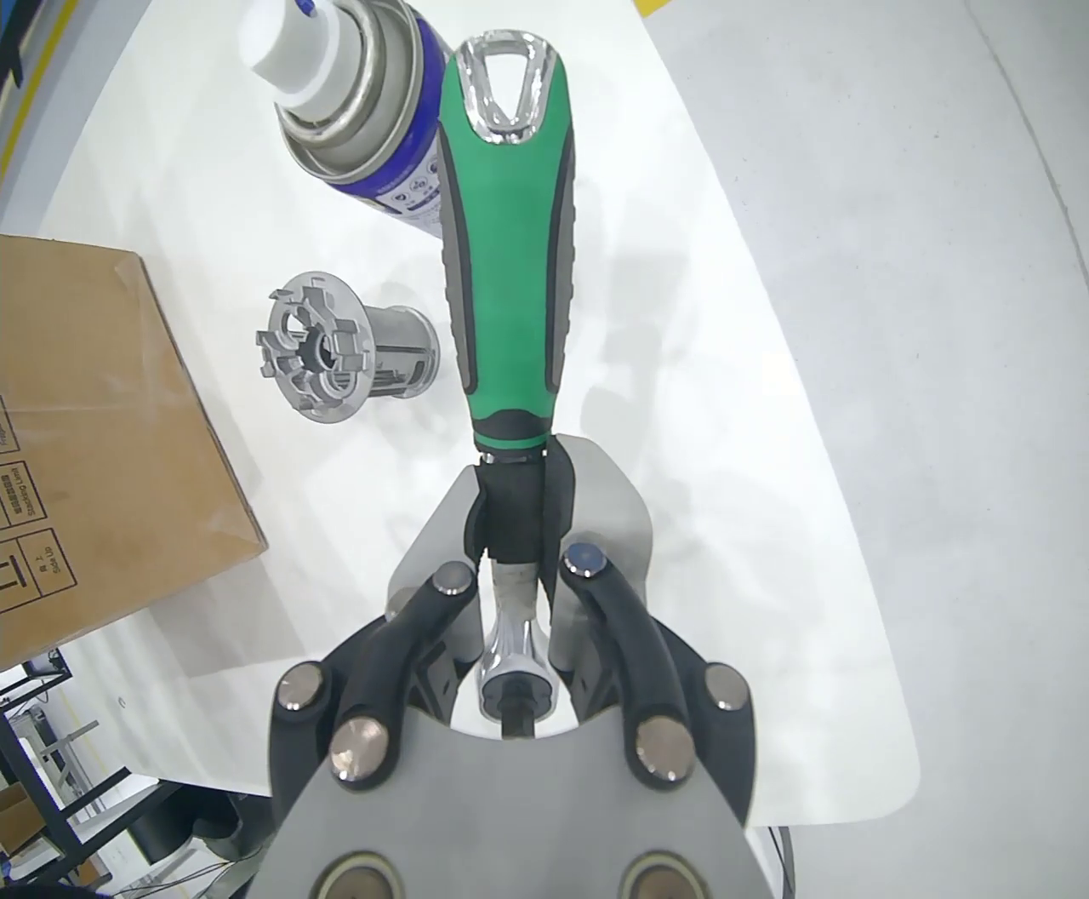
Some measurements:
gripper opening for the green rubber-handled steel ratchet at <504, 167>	2.7 centimetres
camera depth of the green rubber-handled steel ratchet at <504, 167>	7.5 centimetres
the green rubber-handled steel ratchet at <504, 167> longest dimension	8.6 centimetres
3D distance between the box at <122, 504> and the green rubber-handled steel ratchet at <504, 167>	29.1 centimetres
